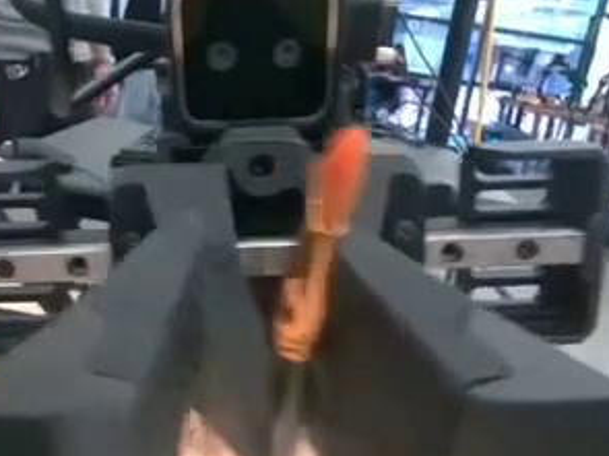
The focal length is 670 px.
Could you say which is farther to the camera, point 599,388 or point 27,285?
point 27,285

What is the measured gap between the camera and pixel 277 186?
183 mm

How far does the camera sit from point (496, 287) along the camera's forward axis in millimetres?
202

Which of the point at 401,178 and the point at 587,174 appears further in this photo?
the point at 587,174

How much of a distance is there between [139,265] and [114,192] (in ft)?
0.27

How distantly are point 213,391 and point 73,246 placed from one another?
3.22 inches

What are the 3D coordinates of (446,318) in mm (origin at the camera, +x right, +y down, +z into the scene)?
(14, 9, 74)

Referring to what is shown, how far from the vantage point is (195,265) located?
0.09m

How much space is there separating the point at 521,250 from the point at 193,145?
9.5 centimetres

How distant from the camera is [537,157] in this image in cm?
18.9

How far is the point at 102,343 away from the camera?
65mm

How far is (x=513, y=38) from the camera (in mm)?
5029

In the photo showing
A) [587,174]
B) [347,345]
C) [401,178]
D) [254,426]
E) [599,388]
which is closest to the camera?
[599,388]

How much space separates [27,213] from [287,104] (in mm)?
82

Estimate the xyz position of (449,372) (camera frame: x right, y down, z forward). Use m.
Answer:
(0.013, 0.013, 0.065)

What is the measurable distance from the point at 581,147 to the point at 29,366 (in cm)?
16.3

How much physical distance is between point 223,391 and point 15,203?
100 mm

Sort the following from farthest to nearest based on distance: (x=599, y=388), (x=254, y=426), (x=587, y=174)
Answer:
1. (x=587, y=174)
2. (x=254, y=426)
3. (x=599, y=388)

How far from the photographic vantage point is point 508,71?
5.09m

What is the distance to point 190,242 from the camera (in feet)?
0.31

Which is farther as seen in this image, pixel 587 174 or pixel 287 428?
pixel 587 174

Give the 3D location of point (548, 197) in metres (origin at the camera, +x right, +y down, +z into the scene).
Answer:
(0.067, -0.009, 0.199)

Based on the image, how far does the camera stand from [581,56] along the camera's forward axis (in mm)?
4960
